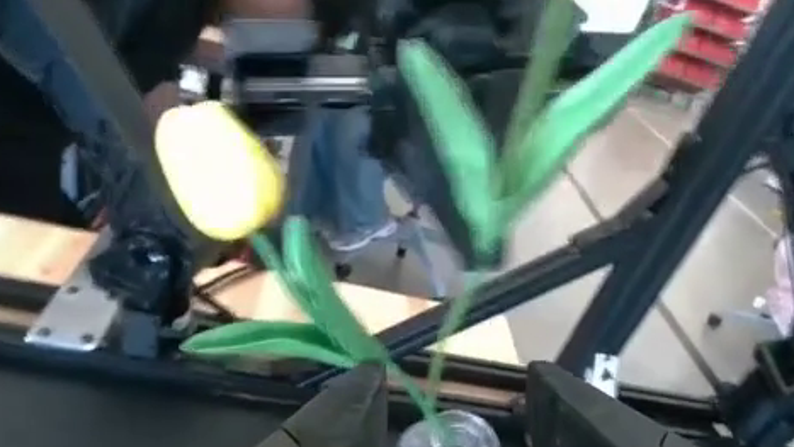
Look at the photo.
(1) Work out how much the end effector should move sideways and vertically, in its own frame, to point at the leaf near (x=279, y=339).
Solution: left 2.5 inches, down 1.4 inches
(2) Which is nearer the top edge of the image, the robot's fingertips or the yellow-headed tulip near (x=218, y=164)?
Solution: the yellow-headed tulip near (x=218, y=164)
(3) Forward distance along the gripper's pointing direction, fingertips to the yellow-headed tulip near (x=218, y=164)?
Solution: about 3.9 inches
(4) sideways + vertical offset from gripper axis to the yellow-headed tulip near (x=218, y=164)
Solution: left 3.1 inches, up 1.3 inches
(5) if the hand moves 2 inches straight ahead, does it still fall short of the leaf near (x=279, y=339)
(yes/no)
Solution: yes
